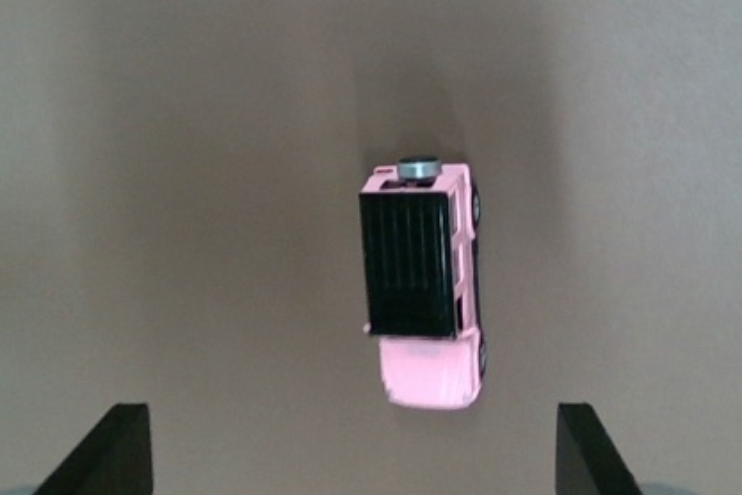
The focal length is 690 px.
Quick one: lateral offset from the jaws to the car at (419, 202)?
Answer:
Right: 0.019 metres.
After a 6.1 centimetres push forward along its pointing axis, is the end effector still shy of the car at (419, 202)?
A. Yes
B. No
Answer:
A
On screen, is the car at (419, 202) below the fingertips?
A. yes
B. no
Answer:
B
